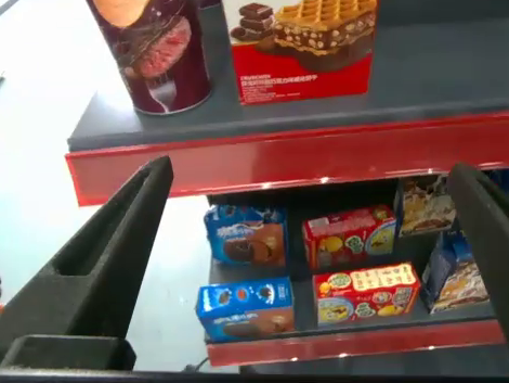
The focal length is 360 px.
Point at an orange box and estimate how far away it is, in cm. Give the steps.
Location: (369, 292)
Edge pixels: (316, 300), (419, 286)
Size in pixels = √((419 − 316)² + (300 − 286)²) = 104 px
Real size ≈ 14.8 cm
Distance from the camera = focal length × real size / size in pixels = 360 × 14.8 / 104 = 51.2 cm
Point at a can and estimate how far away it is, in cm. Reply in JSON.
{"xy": [147, 21], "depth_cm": 21.9}
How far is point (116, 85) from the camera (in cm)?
29.6
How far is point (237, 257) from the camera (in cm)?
64.0
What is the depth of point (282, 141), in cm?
24.7
